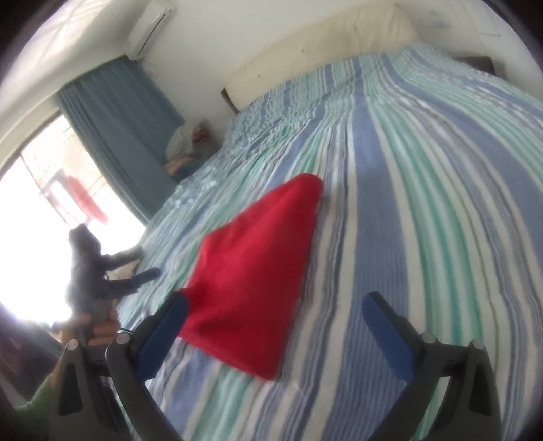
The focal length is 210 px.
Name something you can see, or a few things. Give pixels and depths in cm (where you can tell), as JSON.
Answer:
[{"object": "cream headboard", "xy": [322, 51]}, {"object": "blue curtain", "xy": [125, 135], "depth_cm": 151.6}]

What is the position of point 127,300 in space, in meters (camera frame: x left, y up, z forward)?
(0.454, -0.209, 0.505)

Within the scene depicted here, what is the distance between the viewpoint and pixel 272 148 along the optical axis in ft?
2.212

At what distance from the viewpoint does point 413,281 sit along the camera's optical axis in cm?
14.2

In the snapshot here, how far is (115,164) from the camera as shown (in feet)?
4.777

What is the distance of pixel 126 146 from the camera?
153.2cm

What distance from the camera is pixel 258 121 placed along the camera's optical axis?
1285mm

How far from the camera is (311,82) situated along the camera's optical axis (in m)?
1.054

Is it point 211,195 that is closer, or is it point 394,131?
point 394,131

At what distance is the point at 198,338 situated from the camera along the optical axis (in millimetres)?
213

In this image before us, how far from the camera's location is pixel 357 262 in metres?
0.193

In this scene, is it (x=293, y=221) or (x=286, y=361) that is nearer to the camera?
(x=286, y=361)

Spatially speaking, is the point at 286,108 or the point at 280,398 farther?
the point at 286,108

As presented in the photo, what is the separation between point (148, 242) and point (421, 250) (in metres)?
0.974

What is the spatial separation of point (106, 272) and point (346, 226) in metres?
0.289

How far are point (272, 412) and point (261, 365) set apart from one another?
0.047 m

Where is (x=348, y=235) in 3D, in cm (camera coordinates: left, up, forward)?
(-8.3, -0.2, 22.4)

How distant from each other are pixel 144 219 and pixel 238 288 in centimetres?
194.1
